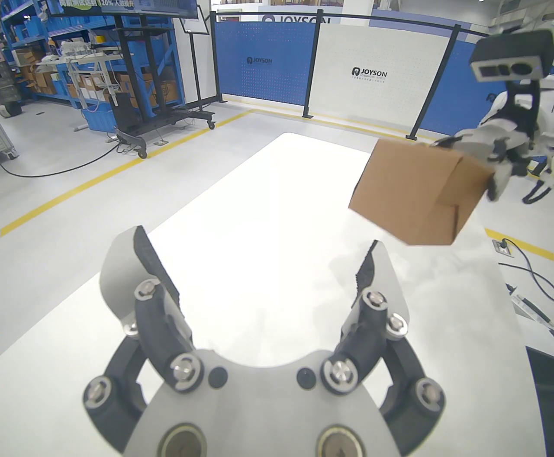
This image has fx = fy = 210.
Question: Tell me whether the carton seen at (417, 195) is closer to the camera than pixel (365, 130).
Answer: Yes.

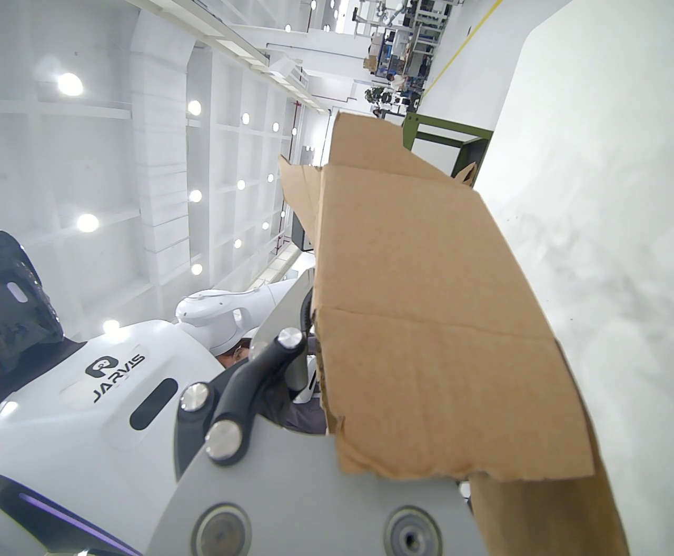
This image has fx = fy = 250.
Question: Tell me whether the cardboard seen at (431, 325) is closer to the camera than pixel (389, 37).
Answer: Yes.

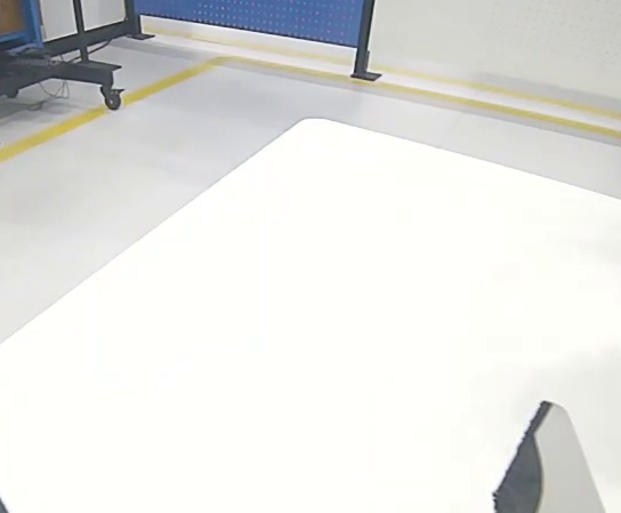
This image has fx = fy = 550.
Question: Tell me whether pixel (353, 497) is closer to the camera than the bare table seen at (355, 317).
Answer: Yes.

